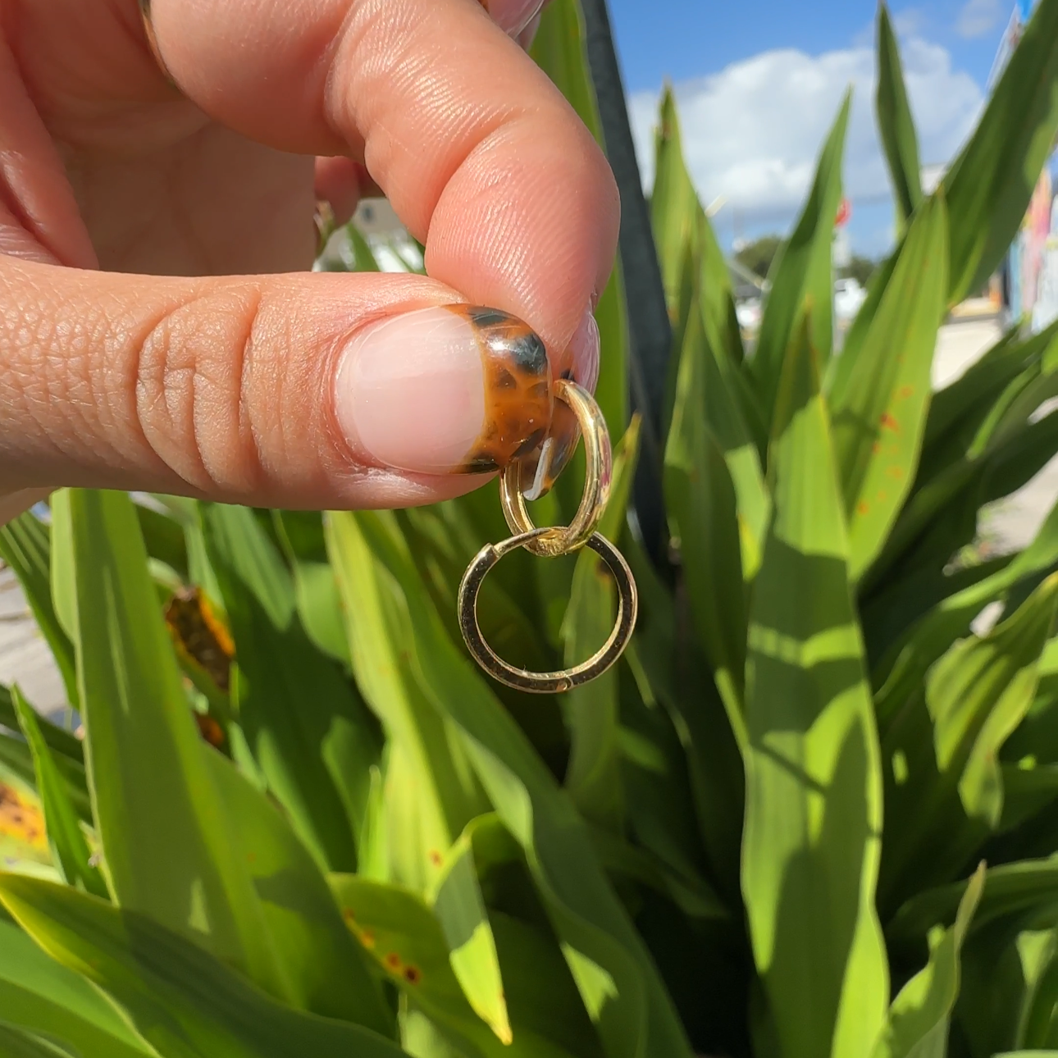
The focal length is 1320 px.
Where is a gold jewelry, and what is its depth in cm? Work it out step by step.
Location: (554, 548)
Edges: (528, 690), (590, 394)
Size in pixels = √((590 - 528)² + (690 - 394)²) = 302 px
Real size ≈ 2.3 cm
Distance from the camera = focal length × real size / size in pixels = 1320 × 2.3 / 302 = 10.1 cm
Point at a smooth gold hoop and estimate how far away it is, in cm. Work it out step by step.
Location: (593, 482)
Edges: (540, 554), (595, 402)
Size in pixels = √((595 - 540)² + (554 - 402)²) = 162 px
Real size ≈ 1.2 cm
Distance from the camera = focal length × real size / size in pixels = 1320 × 1.2 / 162 = 9.8 cm
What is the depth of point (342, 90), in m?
0.124
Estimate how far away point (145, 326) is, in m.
0.094
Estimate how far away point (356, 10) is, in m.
0.122
